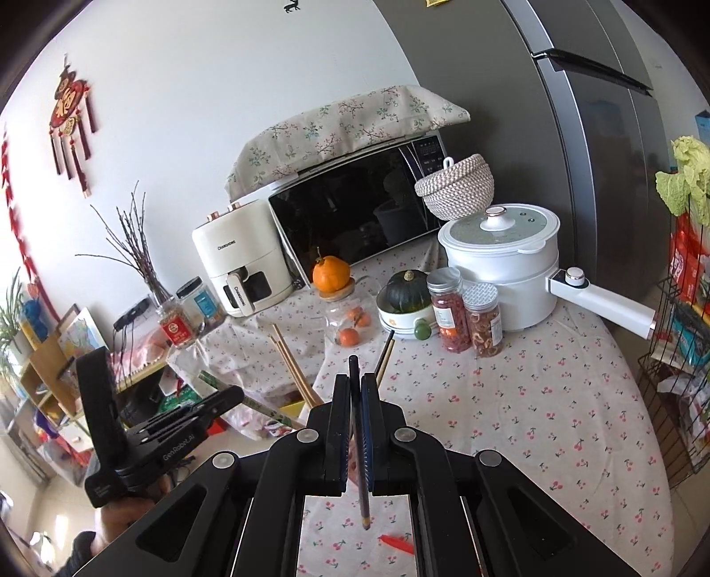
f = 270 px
Input: Which sits closer to the camera, pixel <305, 132> or pixel <457, 272>, in this frame? Tell me briefly.
Output: Between pixel <305, 132> and pixel <457, 272>, the one closer to the camera is pixel <457, 272>.
Input: How far away from the viewer does pixel <237, 254> sit, in centimetres? Tell me briefly.
Output: From the viewpoint of this photo, pixel <237, 254> is 65.6cm away.
Input: Please report the distance between the lens and pixel <485, 457>. (Unit: centimetres) Tell me briefly.
Output: The estimated depth of pixel <485, 457> from the camera is 6.6cm.
Input: Which is farther out, pixel <540, 263> or pixel <472, 182>? Tell me briefly.
Output: Measured from the camera, the farther of pixel <540, 263> and pixel <472, 182> is pixel <472, 182>.
